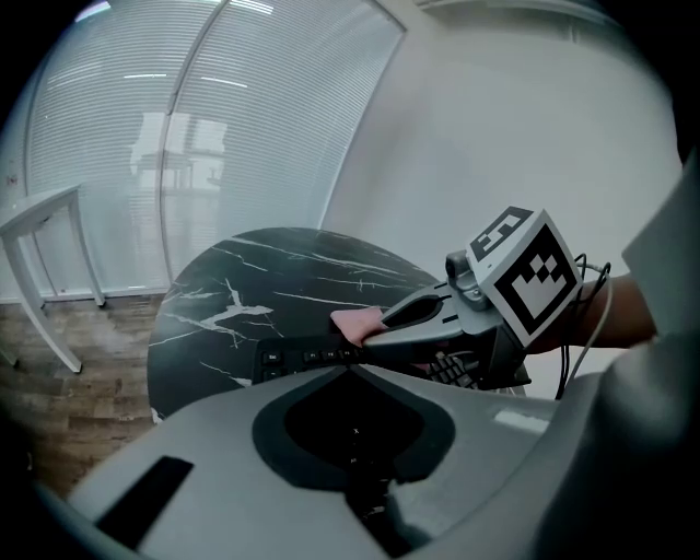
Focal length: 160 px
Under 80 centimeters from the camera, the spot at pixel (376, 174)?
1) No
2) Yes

1

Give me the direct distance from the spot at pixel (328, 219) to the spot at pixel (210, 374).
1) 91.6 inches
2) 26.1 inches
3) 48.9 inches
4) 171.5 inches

3

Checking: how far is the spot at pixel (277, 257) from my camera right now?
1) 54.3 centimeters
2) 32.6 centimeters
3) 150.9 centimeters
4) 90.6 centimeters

2

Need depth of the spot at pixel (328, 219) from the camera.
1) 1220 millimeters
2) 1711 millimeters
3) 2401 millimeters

1

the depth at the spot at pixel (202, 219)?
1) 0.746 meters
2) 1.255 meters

1

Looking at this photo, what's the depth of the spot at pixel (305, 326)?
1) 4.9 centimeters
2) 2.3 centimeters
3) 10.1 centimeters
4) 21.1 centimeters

4

